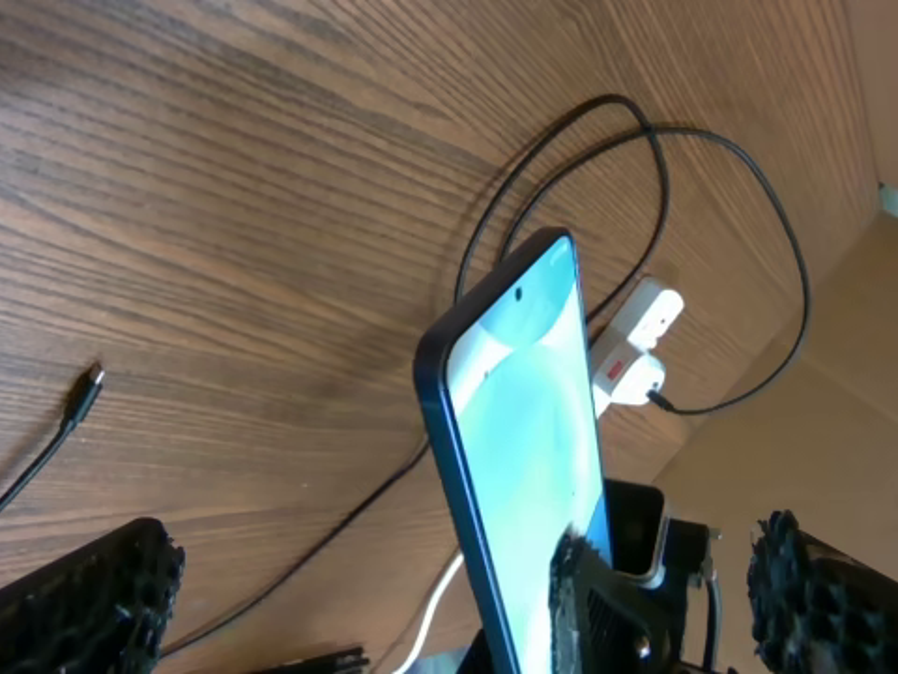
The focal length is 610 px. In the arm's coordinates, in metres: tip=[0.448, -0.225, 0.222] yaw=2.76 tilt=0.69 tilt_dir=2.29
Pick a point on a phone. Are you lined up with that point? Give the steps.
Phone: at (502, 384)
Where the gripper would land if lowered vertically: (118, 94)
Gap right in the image ≈ 0.035 m
Gap up in the image ≈ -0.015 m
Image right, in the arm's axes = (cos(yaw), sin(yaw)) = (cos(2.76), sin(2.76)) = (-0.928, 0.372)
Image up, in the arm's axes = (-sin(yaw), cos(yaw)) = (-0.372, -0.928)
Move = gap right * image right + gap up * image up = 0.035 * (-0.928, 0.372) + (-0.015) * (-0.372, -0.928) = (-0.027, 0.027) m
Goal = tip + move = (0.448, -0.225) + (-0.027, 0.027) = (0.421, -0.198) m
Distance to move = sqrt((-0.027)^2 + 0.027^2) = 0.038 m
Lined up (within 0.02 m)? 0.038 >= 0.02, so no
